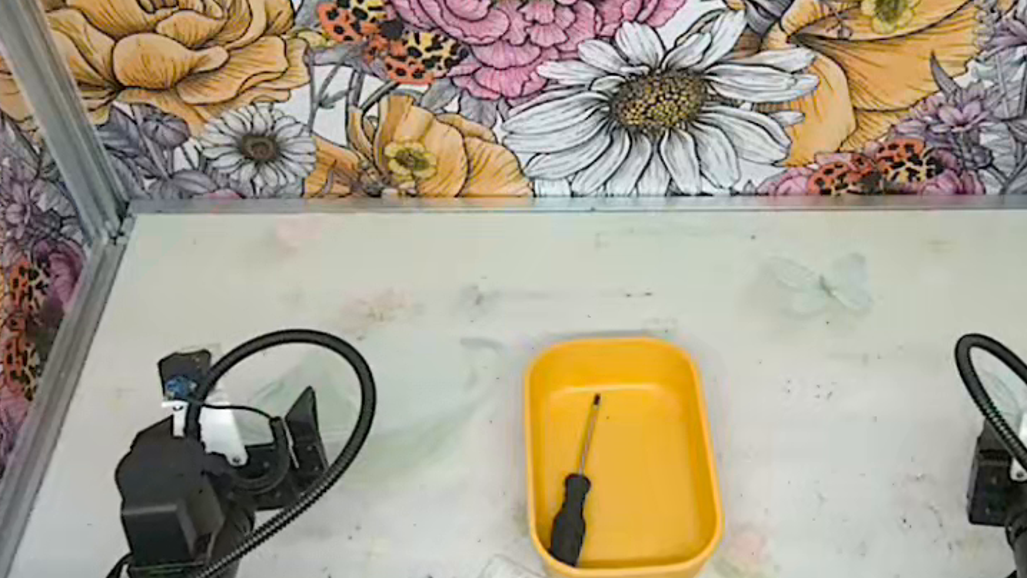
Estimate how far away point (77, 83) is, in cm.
114.9
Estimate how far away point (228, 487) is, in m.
0.79
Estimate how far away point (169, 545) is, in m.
0.69
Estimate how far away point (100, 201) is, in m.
1.24
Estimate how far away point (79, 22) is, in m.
1.09
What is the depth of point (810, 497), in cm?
100.5
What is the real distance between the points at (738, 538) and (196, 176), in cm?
74.0
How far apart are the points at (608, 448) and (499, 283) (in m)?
0.23
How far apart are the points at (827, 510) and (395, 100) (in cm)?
61.7
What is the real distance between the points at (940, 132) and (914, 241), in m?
0.12
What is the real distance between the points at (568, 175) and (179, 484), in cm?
66.2
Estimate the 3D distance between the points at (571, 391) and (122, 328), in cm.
47.7
